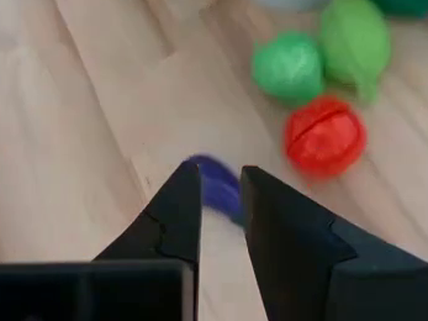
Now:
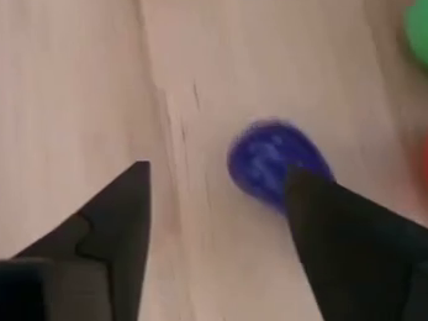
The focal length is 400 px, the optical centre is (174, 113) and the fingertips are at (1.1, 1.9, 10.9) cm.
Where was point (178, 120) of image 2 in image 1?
[142, 174]
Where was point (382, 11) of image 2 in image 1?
[244, 71]
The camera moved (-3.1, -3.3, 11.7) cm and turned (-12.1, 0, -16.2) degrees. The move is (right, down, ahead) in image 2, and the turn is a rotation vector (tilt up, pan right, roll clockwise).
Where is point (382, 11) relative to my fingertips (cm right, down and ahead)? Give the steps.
In image 1: (244, 71)
Lens distortion: small
Corrected for the turn = (244, 71) rotated by (12.1, 0, 16.2) degrees = (268, 6)
Shift in x = 268 - 382 = -114 px
Pixels from centre = 268 - 174 = 94 px
Depth = (focal length · move right - pixels from centre · move ahead) / shift = (400 · (-3.1) - 94 · 11.7) / (-114) = (-1240 - 1099.8) / (-114) = -2339.8 / (-114) = 20.5 cm
Right of the camera ≈ 10.8 cm
Down from the camera ≈ -5.3 cm
From the fingertips = (right, down, depth) - fingertips = (10.8, -5.3, 20.5) - (1.1, 1.9, 10.9) = (9.7, -7.2, 9.6) cm
Between the fingers? no
